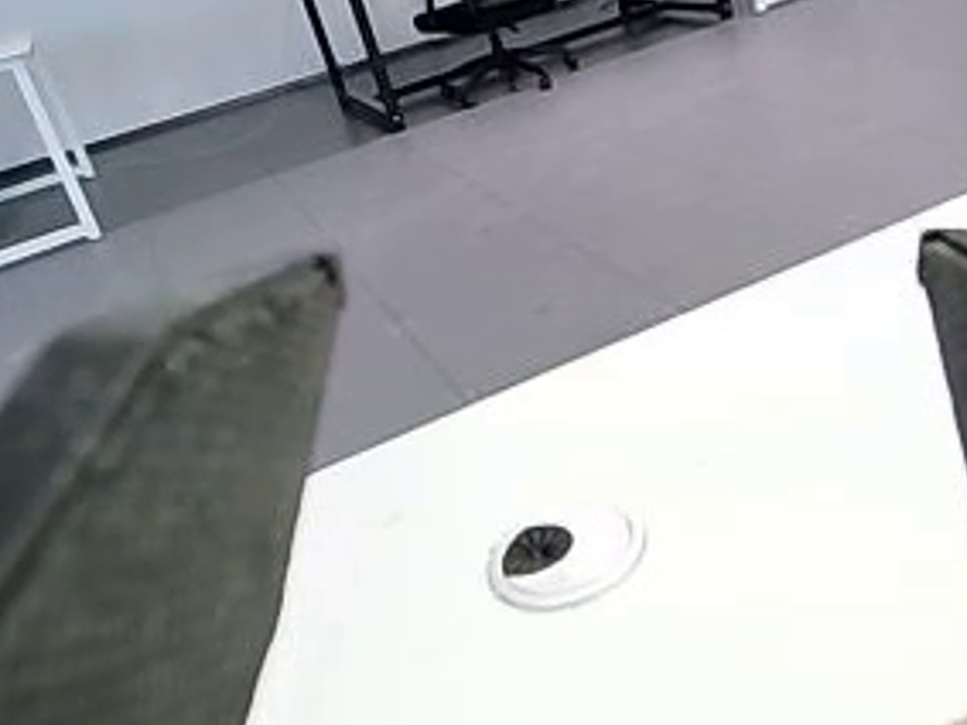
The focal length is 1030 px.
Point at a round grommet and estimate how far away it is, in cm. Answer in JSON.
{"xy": [558, 562], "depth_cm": 39.5}
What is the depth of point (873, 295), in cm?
51.9
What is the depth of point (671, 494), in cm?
41.6
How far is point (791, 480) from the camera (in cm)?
40.8
